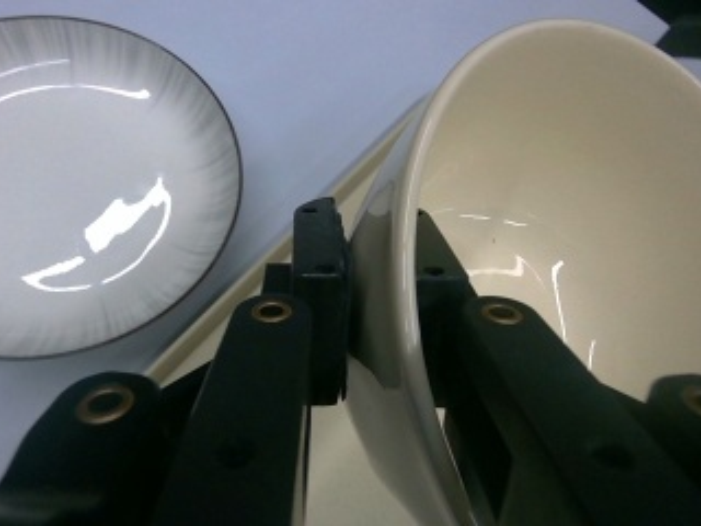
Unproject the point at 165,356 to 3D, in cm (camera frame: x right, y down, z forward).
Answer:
(-8.8, 4.4, 22.0)

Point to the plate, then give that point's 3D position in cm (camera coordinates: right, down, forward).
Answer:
[40, 183], at (-16.3, -4.2, 24.0)

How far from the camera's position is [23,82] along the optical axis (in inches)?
9.59

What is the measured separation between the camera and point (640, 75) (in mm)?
106

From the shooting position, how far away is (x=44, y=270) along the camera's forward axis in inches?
8.91

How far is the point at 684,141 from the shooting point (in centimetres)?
11.5

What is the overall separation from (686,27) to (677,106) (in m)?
0.24

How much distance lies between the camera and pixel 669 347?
0.13 m

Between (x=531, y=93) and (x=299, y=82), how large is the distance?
0.745 ft

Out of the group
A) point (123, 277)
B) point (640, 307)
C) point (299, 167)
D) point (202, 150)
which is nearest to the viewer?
point (640, 307)

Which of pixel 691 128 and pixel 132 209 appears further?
pixel 132 209

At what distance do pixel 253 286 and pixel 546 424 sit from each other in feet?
0.69

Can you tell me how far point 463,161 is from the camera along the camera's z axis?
4.82 inches

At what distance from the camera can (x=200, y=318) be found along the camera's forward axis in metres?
0.23

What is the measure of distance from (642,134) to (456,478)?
0.315 feet

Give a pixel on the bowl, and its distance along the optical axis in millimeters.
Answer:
(616, 207), 131 millimeters

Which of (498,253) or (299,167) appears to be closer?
(498,253)

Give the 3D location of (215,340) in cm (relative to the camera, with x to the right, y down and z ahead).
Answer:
(-6.9, 4.0, 23.9)

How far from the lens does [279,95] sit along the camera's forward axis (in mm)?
299
